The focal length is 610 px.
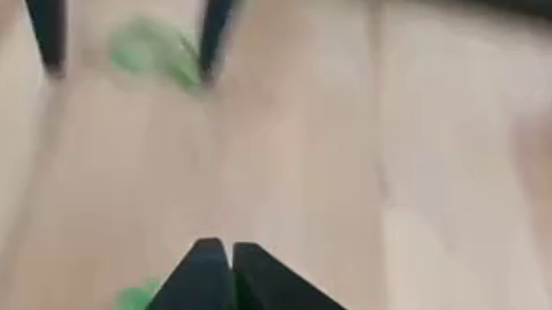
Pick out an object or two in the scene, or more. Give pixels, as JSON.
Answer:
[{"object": "band", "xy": [137, 309]}]

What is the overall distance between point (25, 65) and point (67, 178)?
83mm

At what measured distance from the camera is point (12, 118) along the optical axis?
1.042 feet

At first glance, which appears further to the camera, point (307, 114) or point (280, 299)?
point (307, 114)

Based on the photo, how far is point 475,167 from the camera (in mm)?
408

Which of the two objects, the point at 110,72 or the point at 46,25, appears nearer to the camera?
the point at 46,25

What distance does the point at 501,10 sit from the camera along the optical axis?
0.523m

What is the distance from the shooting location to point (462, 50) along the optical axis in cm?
48.0

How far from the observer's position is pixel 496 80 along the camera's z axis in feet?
1.539

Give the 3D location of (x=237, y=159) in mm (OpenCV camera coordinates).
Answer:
(-23, 3, 350)

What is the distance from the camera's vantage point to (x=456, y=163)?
1.324 ft

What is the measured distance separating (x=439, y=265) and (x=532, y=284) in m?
0.055

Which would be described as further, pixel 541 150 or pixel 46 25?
pixel 541 150

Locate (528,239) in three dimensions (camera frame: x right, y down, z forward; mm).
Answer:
(144, 49, 384)

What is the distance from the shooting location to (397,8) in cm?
48.8

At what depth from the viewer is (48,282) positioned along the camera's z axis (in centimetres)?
27.1

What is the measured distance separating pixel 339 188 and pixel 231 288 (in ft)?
0.911

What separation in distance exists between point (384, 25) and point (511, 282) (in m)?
0.204
